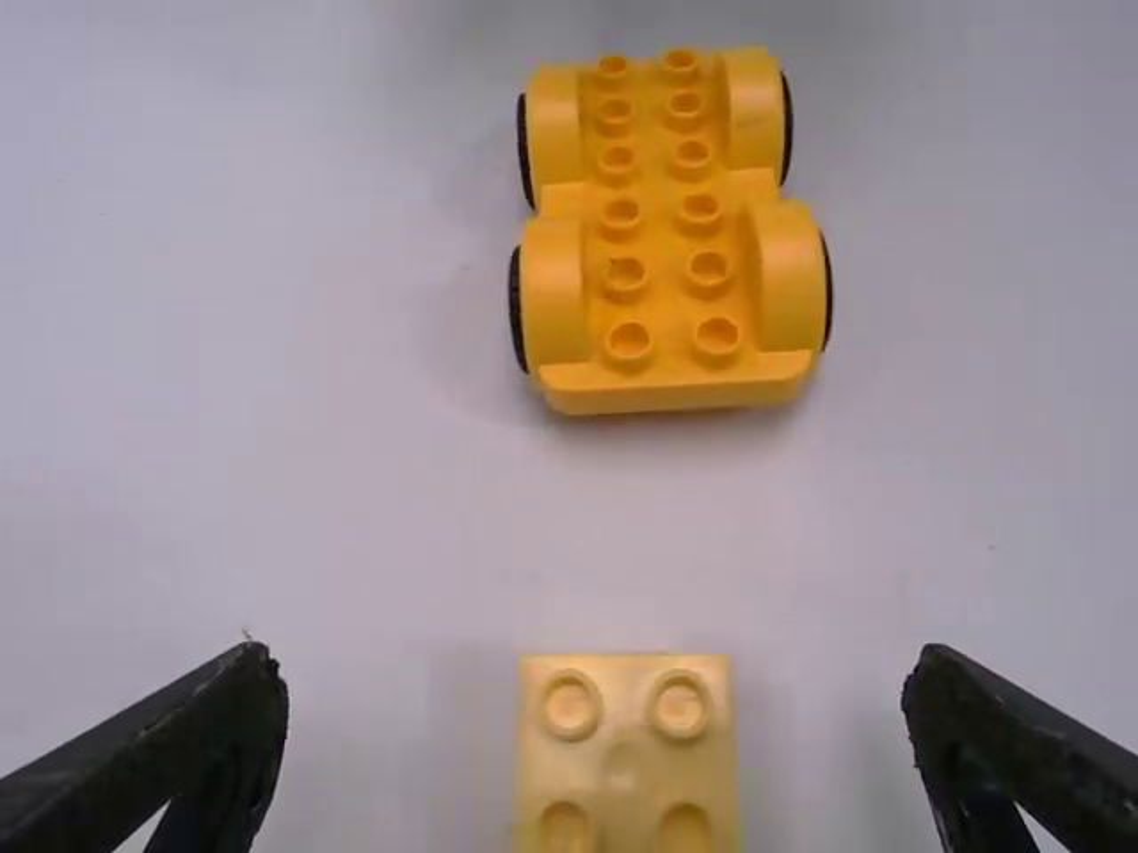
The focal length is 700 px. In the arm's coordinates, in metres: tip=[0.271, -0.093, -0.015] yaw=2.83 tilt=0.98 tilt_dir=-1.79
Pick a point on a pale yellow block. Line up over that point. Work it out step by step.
Pale yellow block: pixel (623, 756)
Going straight down, the gripper lands at: (595, 694)
Offset right in the image ≈ 0.004 m
Offset up in the image ≈ -0.009 m
Image right, in the arm's axes = (cos(yaw), sin(yaw)) = (cos(2.83), sin(2.83)) = (-0.952, 0.307)
Image up, in the arm's axes = (-sin(yaw), cos(yaw)) = (-0.307, -0.952)
Move = offset right × image right + offset up × image up = 0.004 × (-0.952, 0.307) + (-0.009) × (-0.307, -0.952) = (-0.001, 0.010) m
Target = tip + move = (0.271, -0.093) + (-0.001, 0.010) = (0.270, -0.083) m
Distance to move = √((-0.001)² + 0.010²) = 0.010 m
Already lined up (within 0.02 m)? 0.010 < 0.02, so yes
